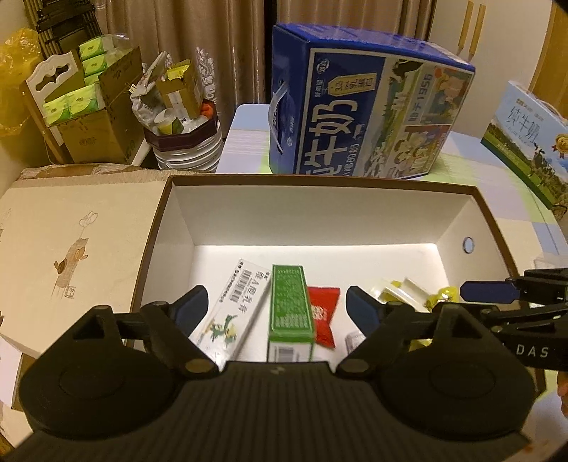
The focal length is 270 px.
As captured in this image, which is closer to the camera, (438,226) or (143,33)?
(438,226)

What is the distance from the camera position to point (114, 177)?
0.803m

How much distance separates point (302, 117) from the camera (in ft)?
0.840

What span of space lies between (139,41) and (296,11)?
892 millimetres

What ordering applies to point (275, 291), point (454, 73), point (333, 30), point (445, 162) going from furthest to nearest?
point (445, 162), point (454, 73), point (333, 30), point (275, 291)

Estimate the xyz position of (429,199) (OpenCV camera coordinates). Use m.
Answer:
(0.169, -0.028, 0.258)

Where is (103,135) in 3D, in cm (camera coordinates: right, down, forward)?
(-63.0, -32.4, 76.6)

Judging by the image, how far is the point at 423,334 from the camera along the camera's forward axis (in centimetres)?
8.0

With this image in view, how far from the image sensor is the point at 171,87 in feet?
2.565

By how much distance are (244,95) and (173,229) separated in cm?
135.0

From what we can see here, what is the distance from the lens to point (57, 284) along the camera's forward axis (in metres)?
0.542

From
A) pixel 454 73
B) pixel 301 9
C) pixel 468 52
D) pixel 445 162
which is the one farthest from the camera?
pixel 301 9

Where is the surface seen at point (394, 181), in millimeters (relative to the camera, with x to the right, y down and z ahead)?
(116, -43, 242)

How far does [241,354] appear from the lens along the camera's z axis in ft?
0.803

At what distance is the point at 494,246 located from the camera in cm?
21.3

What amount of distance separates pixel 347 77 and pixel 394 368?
0.255m

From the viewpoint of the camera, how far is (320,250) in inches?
12.71

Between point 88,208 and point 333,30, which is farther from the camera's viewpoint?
point 88,208

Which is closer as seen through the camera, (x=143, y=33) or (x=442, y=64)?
(x=442, y=64)

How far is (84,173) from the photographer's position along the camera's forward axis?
814 millimetres

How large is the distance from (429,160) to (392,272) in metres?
0.224

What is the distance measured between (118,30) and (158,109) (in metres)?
0.901

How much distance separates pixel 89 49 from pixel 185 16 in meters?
0.561
